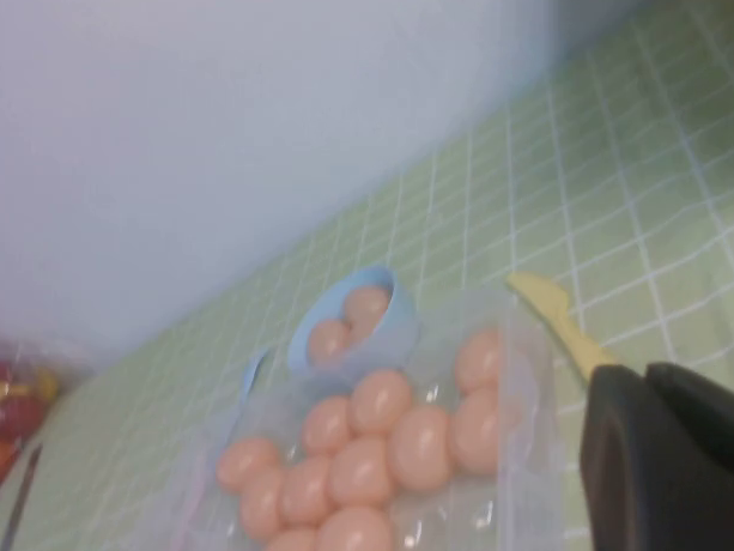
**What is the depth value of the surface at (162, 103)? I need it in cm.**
I'd say 81.2 cm.

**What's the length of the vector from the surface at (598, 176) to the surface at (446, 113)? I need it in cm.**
27.5 cm

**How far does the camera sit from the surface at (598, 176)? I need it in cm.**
56.0 cm from the camera.

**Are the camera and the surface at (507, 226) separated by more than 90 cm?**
No

